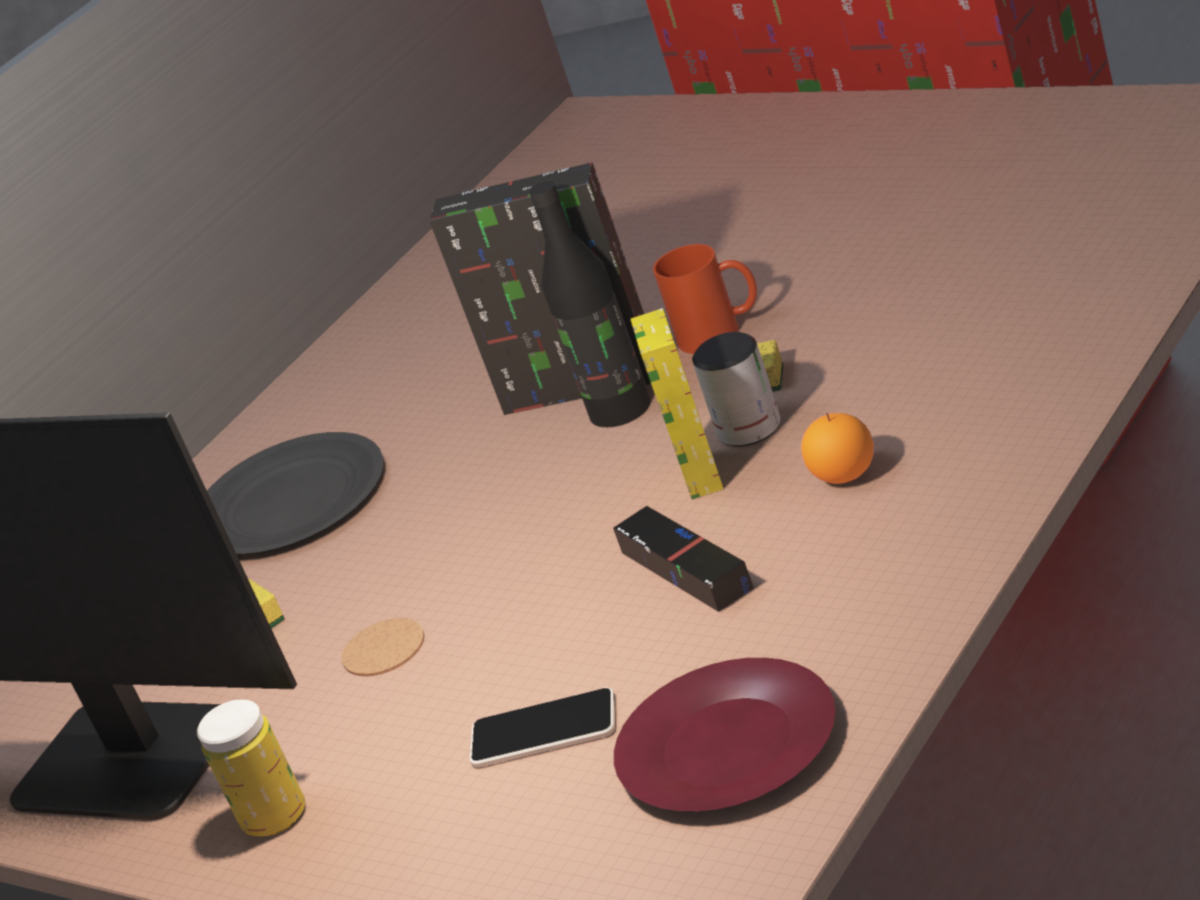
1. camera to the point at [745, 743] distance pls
230 cm
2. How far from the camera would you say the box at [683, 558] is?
253 cm
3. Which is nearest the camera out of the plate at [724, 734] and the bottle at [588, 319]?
The plate
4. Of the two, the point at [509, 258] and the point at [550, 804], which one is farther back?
The point at [509, 258]
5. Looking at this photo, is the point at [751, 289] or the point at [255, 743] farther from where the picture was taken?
The point at [751, 289]
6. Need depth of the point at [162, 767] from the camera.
255 cm
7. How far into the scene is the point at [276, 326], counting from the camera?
322 cm
